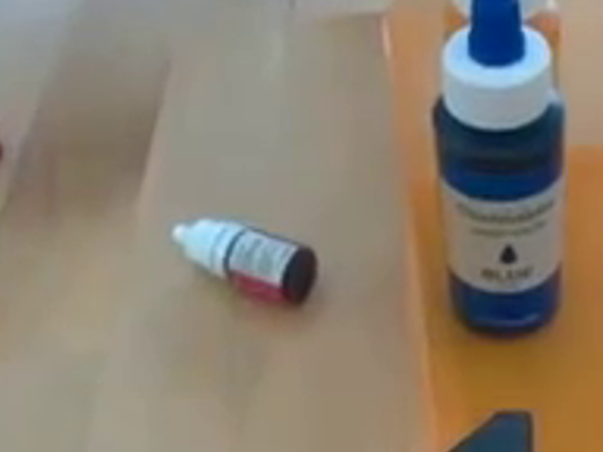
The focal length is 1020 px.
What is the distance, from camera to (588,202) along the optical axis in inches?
13.48

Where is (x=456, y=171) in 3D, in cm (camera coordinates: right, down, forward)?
(4.1, -1.4, 26.5)

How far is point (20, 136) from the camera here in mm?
418

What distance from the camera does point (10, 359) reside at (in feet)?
1.101

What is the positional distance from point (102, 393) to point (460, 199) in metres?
0.125

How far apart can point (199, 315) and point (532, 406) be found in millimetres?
111

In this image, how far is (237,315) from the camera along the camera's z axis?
333 mm

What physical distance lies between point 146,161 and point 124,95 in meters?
0.043

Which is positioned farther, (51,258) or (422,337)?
(51,258)

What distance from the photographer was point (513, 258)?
27.9 centimetres

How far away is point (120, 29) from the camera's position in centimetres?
46.0

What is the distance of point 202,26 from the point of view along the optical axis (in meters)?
0.454

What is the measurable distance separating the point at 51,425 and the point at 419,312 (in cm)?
11.2

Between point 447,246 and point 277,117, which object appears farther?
point 277,117

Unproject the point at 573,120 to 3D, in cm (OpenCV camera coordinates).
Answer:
(10.2, -4.0, 37.6)

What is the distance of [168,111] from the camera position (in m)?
0.414

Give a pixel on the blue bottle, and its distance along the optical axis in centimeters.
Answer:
[500, 177], 26.0 centimeters
